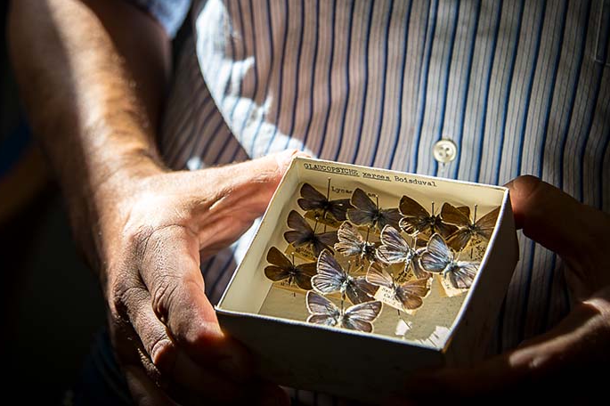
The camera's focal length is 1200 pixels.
As the crow flies, the butterfly specimen at column 342, row 314 to the white cardboard box at column 393, row 331 is 2 cm.
To grasp the white cardboard box at column 393, row 331, the gripper must open about 12 cm.
Judging from the image, the butterfly specimen at column 342, row 314 is about 3 cm long.
